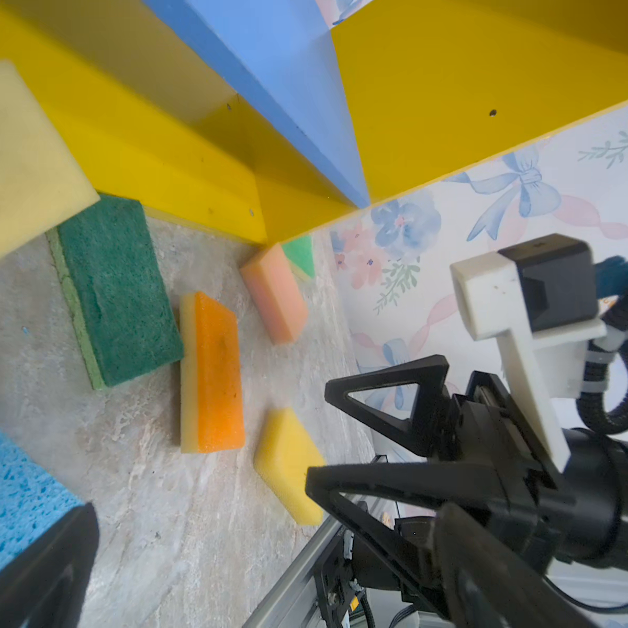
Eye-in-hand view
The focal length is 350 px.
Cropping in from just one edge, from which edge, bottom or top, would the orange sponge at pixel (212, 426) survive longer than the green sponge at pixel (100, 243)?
top
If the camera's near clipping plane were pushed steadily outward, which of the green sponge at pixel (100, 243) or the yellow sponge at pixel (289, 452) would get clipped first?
the green sponge
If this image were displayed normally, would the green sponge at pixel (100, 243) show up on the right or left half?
left
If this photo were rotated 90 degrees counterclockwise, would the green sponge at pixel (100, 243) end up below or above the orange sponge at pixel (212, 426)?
below
